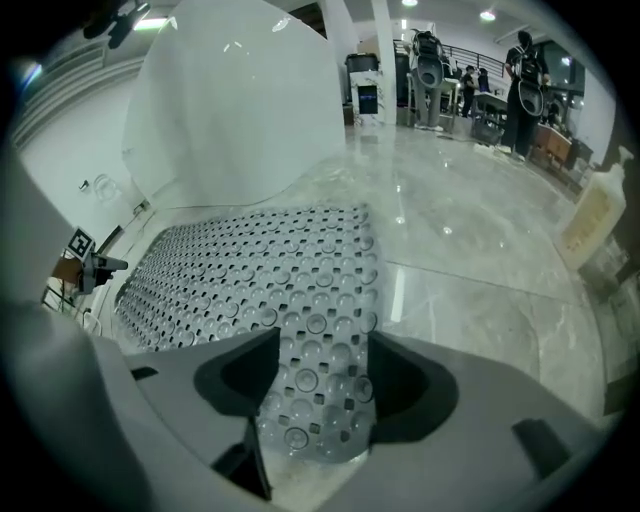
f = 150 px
Quick sanity check: point (356,172) more than 260 millimeters out from the camera? Write 1 for yes and 0 for no.
1

Along the viewing direction, how far away is point (241,289)?
Roughly 193 millimeters.

Which is closer to the camera if you compare point (341,172) and point (320,192)?
Point (320,192).

Of point (221,212) and point (374,273), which one is farther from the camera?
Point (221,212).

Tell me the distance from the viewpoint to point (231,129).
Roughly 232 millimeters.

How far apart are point (374,273) and point (221,212) in real space, point to point?
Roughly 451 millimeters.

